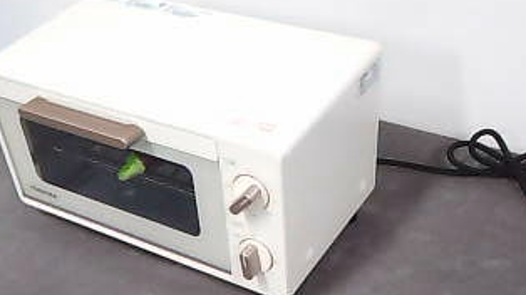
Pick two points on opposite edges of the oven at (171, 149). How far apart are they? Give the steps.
Actual size ≈ 26.3 cm
Edge pixels: (152, 251), (198, 9)
Size in pixels = sqrt((198 - 152)^2 + (251 - 9)^2) = 246 px
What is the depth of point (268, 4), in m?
0.960
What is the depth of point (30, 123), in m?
0.785
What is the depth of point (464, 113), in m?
0.913
